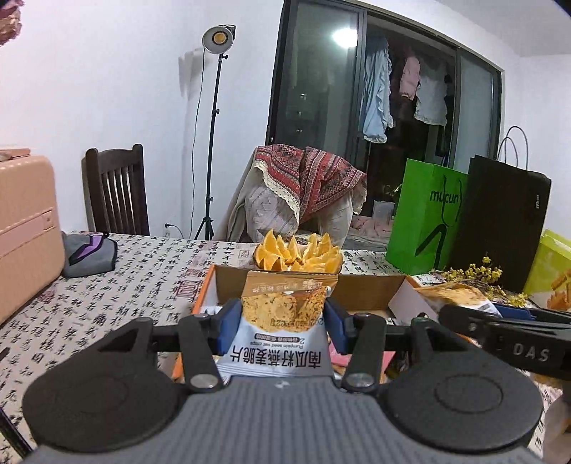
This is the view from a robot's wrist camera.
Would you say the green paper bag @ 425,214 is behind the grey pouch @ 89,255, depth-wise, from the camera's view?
yes
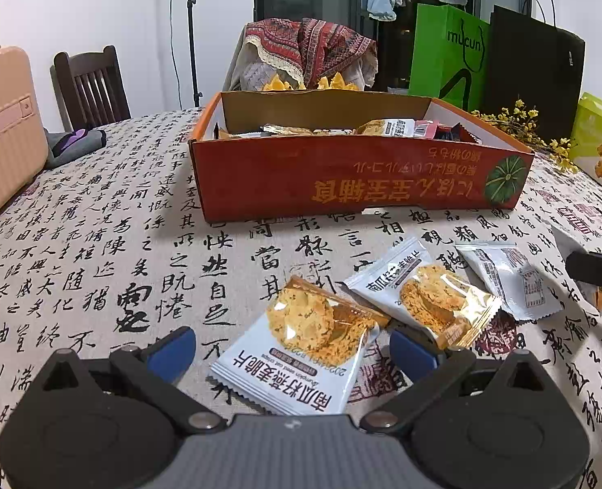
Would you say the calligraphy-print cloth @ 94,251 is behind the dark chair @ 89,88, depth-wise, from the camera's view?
no
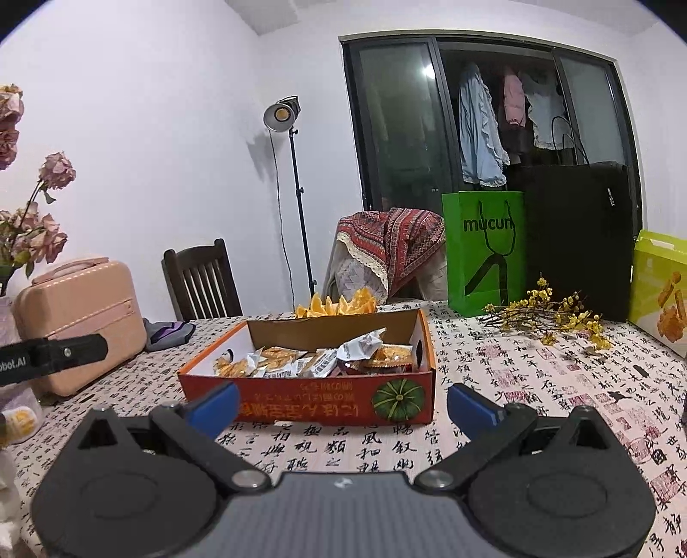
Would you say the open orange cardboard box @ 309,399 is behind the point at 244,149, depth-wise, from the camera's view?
no
